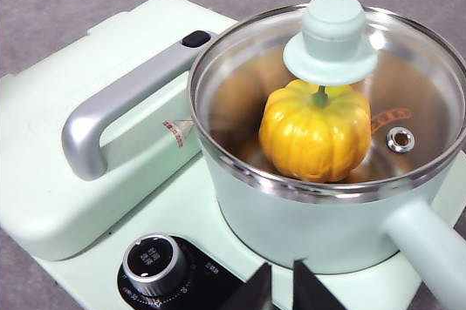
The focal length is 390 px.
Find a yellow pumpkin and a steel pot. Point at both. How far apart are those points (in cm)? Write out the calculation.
Yellow pumpkin: at (313, 133), depth ≈ 25.6 cm
Steel pot: at (345, 225), depth ≈ 20.1 cm
Gap across the image ≈ 5.5 cm
Depth gap = 25.6 − 20.1 = 5.5 cm
Straight-line distance = √(gap across the image² + depth gap²) = √(5.5² + 5.5²) = 7.8 cm
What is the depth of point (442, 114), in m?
0.23
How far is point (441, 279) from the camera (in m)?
0.18
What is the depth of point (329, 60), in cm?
20.1
